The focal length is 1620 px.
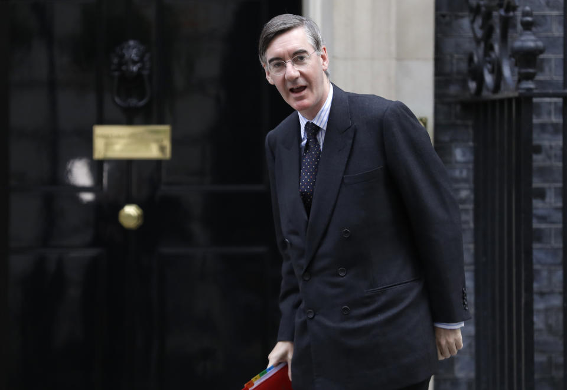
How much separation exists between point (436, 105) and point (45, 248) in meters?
2.25

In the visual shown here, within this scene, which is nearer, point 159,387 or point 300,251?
point 300,251

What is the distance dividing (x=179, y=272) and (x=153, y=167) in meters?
0.59

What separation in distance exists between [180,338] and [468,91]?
2.07 meters

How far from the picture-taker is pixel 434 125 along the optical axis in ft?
27.9

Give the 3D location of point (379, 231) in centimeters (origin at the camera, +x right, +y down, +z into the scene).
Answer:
(28, 11, 480)

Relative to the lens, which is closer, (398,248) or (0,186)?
(398,248)

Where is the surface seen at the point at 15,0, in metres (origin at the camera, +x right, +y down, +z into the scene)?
(-1.44, -1.05, 8.75)

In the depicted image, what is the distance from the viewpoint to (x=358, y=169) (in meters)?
4.84

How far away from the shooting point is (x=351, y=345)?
4754 mm

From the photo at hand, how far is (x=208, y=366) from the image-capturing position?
349 inches

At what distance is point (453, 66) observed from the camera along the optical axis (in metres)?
8.47

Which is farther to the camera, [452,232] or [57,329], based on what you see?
[57,329]

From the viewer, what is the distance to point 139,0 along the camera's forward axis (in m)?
8.74

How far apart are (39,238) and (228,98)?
128 centimetres

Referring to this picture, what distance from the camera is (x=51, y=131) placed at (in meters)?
8.77

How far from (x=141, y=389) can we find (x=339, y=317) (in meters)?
4.22

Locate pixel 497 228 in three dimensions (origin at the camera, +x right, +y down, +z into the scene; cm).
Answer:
(100, 15, 760)

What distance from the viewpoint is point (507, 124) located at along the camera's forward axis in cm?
734

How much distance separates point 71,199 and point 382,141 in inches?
165

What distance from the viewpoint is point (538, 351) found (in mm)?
8500
